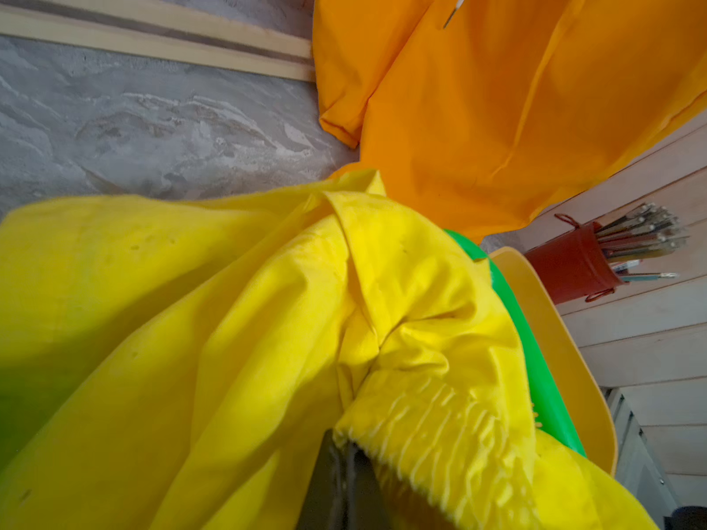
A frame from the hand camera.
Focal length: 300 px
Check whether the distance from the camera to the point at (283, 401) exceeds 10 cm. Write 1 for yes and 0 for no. 0
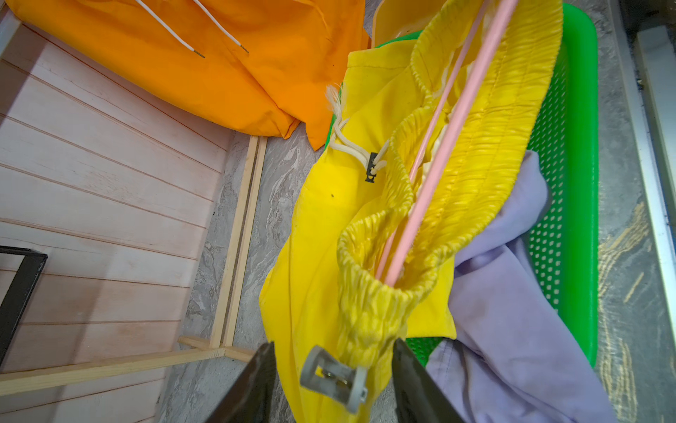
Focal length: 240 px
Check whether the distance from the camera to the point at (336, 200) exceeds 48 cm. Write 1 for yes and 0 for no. 0
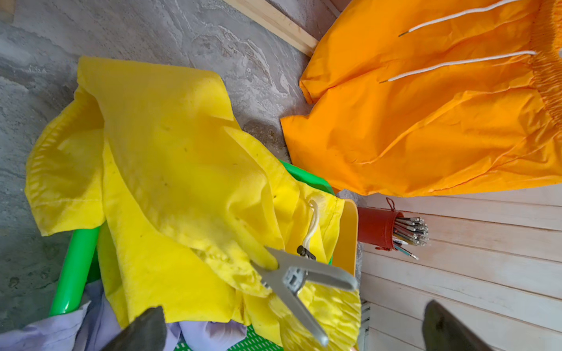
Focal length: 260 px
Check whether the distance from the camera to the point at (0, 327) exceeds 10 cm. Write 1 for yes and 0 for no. 1
